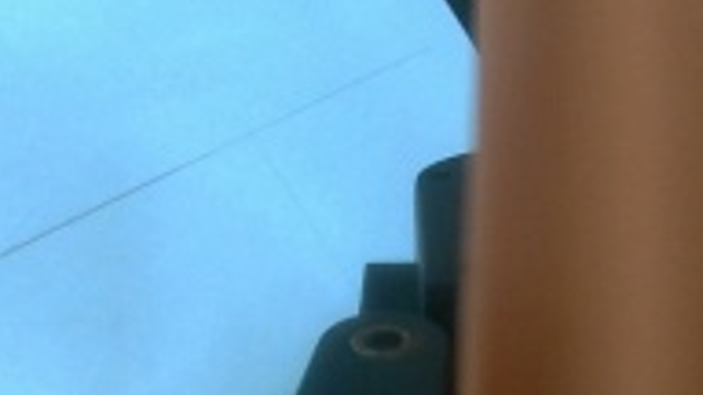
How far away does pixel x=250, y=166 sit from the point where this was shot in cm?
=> 30.9cm
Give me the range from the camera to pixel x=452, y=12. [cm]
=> 51.8cm
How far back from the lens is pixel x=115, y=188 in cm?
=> 25.7cm
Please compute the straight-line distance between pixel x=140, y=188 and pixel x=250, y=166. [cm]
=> 5.4cm
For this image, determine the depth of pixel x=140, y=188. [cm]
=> 26.5cm
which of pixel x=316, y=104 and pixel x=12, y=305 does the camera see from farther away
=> pixel x=316, y=104
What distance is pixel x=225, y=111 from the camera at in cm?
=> 31.3cm
